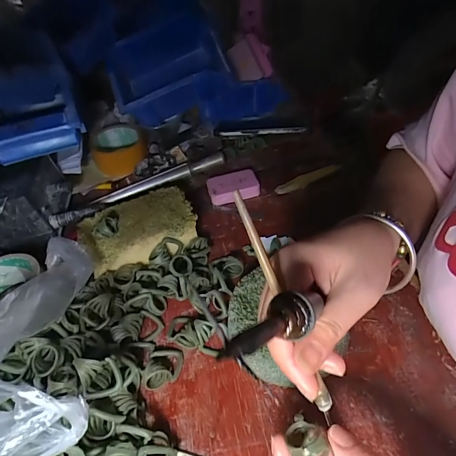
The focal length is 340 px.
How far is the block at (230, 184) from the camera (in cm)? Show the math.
Opposite edges: (208, 194), (259, 182)
True span ≈ 7.4 cm
Apparent span = √((259 - 208)² + (194 - 182)²) = 52 px
Depth = focal length · true span / apparent span = 340 · 7.4 / 52 = 48.4 cm
